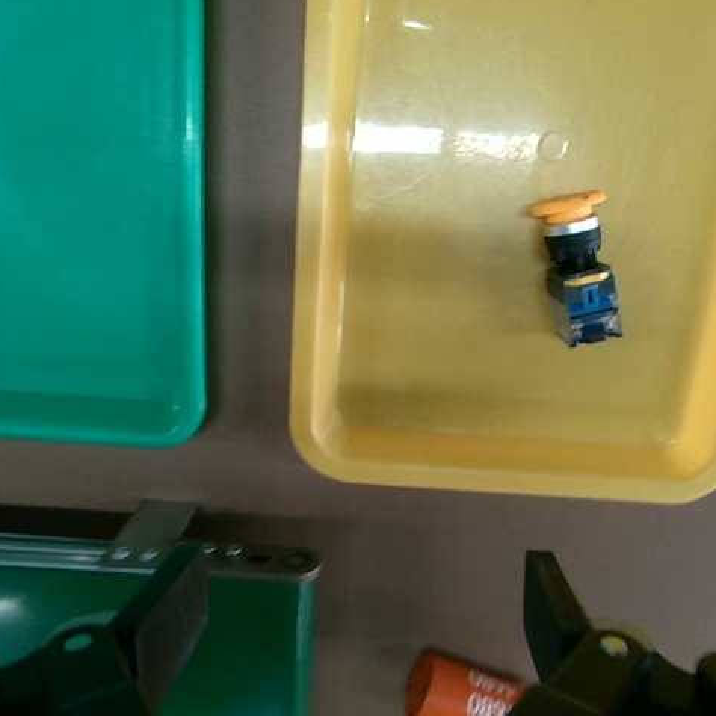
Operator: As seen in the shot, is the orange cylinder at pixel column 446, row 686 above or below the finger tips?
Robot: Below.
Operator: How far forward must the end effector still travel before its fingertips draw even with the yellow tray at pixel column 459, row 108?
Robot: 0.168 metres.
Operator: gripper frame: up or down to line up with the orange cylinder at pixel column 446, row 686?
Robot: Down.
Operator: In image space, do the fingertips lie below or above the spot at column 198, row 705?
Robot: Above.
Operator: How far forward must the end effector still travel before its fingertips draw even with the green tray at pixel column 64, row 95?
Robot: 0.163 metres.
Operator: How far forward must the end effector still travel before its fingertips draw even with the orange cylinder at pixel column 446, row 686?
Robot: 0.194 metres.
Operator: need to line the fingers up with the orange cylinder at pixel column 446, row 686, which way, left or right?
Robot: Right.
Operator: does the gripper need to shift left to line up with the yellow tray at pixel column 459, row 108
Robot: No.
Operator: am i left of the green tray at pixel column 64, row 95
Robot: No.
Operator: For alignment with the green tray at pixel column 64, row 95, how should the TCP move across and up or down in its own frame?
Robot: 0.168 metres to the left, then 0.179 metres up.
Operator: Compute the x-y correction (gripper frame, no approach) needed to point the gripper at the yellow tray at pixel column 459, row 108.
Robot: 0.040 metres to the right, then 0.174 metres up.
